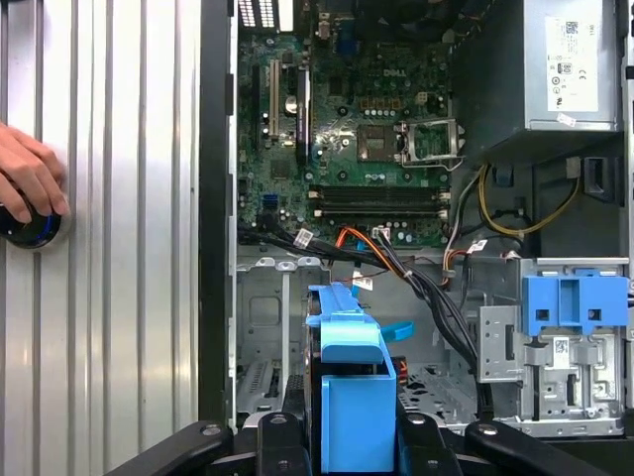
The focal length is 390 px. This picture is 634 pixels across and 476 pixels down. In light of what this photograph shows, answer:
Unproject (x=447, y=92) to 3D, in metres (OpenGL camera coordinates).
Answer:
(0.155, 0.175, -0.458)

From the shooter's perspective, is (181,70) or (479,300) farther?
(181,70)

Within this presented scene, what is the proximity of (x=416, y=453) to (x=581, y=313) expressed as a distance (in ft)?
0.907

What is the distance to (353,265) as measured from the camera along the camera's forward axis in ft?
1.348

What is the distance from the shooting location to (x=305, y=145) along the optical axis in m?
0.382

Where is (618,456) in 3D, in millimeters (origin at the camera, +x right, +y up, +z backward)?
(238, -168, -305)

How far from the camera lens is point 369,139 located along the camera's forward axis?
0.453 meters

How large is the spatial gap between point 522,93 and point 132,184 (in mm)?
413

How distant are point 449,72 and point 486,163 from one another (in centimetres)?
11.8

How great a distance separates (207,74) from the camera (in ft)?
0.949

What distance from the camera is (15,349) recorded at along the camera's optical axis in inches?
17.62

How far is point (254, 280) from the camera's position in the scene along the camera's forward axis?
45.8 centimetres

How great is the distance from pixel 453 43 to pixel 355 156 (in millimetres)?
170

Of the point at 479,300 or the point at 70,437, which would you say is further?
the point at 70,437

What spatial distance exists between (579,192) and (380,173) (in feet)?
0.656

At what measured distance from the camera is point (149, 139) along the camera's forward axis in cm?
46.1

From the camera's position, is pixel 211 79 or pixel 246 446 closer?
pixel 246 446

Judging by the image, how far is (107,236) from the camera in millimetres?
457

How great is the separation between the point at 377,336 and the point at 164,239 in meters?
0.398

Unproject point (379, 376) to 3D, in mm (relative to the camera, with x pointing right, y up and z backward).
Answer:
(19, -38, -112)

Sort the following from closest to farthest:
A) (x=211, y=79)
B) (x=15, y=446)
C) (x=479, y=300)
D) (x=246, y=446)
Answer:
(x=246, y=446) → (x=211, y=79) → (x=479, y=300) → (x=15, y=446)

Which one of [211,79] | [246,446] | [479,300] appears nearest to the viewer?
[246,446]

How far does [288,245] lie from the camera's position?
38.8 cm
